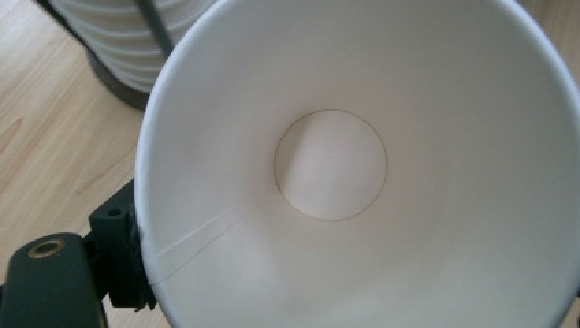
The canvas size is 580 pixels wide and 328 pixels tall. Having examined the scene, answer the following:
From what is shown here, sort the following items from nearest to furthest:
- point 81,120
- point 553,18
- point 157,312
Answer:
1. point 157,312
2. point 81,120
3. point 553,18

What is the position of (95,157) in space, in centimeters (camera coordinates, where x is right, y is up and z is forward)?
(-12.3, 0.4, 18.5)

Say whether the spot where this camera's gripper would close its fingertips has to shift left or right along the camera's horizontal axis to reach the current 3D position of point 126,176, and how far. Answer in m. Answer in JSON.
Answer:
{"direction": "left", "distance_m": 0.112}

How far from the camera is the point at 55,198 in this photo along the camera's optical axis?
177mm

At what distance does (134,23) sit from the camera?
0.125 meters

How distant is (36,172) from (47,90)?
5.5 cm

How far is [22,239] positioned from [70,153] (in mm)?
55

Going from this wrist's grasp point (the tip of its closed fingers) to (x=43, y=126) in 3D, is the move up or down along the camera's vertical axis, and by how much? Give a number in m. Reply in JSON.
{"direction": "up", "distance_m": 0.026}

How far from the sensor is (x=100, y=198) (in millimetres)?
180

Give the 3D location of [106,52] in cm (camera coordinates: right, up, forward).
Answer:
(-9.4, 5.7, 15.0)

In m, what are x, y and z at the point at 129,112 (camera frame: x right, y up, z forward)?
(-0.106, 0.034, 0.194)

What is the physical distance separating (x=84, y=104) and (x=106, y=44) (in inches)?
2.84

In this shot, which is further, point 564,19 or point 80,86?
point 564,19

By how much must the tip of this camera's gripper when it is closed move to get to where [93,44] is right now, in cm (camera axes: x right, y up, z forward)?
(-10.9, 6.3, 3.7)

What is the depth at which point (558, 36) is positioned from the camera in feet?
0.829

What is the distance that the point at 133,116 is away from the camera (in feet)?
0.636

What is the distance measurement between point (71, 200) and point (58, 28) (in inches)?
4.84

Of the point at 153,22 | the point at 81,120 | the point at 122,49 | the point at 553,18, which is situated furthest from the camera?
the point at 553,18

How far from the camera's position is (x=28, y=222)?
0.172 m

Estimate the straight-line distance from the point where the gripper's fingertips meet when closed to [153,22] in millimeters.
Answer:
84

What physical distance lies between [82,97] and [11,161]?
56 mm

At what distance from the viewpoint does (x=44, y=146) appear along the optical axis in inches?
7.23

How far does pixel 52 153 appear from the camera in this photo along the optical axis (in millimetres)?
183

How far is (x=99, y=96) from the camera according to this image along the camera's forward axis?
195 millimetres

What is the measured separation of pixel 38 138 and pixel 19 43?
7.1 cm

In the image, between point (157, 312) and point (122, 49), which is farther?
point (157, 312)

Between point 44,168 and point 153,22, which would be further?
point 44,168
